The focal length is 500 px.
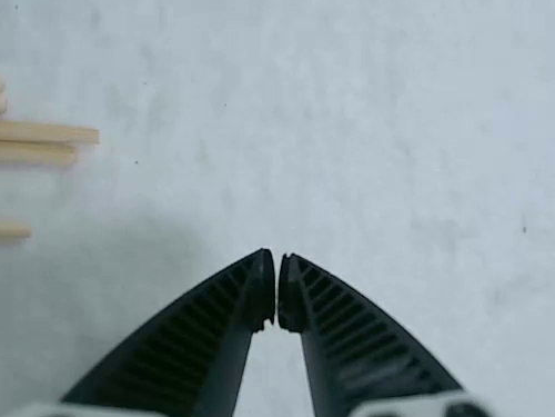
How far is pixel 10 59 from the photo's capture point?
5.91 inches

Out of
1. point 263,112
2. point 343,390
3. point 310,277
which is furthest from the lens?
point 263,112

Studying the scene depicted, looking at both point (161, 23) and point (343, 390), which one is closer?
point (343, 390)

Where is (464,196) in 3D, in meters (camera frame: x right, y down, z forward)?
(0.071, -0.005, 0.186)

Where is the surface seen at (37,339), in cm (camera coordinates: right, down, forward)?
(-6.4, 3.5, 13.9)

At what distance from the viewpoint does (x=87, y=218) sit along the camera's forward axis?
0.15 metres

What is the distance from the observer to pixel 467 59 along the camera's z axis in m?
0.20

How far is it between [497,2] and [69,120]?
0.18 metres

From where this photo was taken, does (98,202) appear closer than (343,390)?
No

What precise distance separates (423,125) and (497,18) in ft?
0.21

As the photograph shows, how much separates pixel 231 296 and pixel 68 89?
84 mm

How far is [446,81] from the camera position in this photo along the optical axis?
0.19 meters

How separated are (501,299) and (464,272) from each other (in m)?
0.02

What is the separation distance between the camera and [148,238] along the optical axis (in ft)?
0.50

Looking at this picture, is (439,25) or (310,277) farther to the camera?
(439,25)

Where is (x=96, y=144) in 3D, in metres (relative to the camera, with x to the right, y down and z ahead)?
(-0.054, -0.019, 0.152)

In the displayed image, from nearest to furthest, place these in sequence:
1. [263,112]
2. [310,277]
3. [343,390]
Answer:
[343,390]
[310,277]
[263,112]

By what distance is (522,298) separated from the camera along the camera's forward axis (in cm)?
18.5

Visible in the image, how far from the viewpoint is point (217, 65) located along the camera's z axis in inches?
6.65

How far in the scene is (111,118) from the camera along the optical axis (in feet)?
0.51

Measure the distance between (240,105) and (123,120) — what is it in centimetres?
3.7

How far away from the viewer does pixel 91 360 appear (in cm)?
14.3
